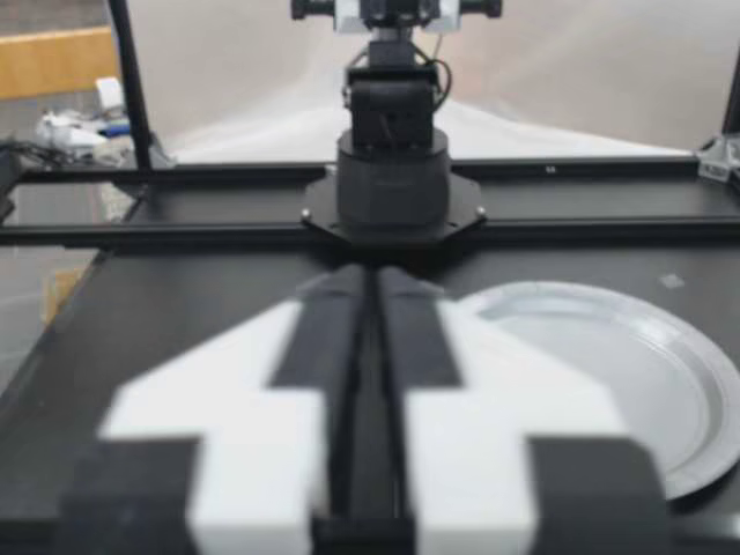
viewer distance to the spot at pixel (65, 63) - 3.535 meters
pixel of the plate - (648, 383)
